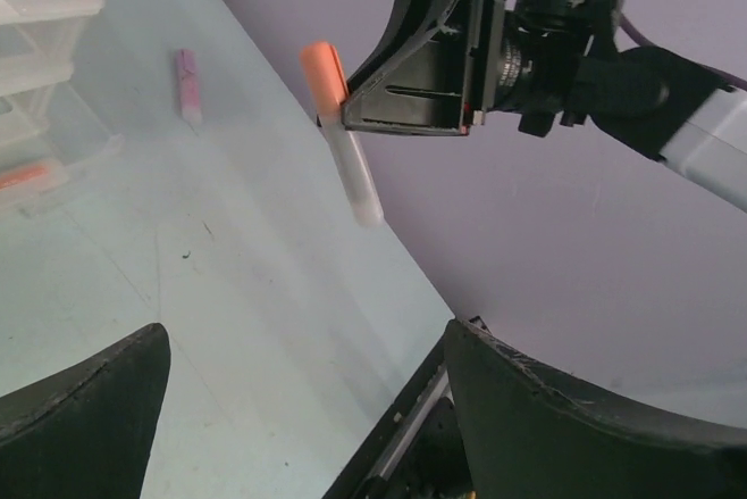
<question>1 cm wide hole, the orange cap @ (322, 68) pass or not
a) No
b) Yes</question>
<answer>a</answer>
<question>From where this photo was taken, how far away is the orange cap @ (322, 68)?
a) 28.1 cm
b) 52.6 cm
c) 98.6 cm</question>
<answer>a</answer>
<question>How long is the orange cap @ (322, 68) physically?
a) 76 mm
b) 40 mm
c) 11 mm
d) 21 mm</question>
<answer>b</answer>
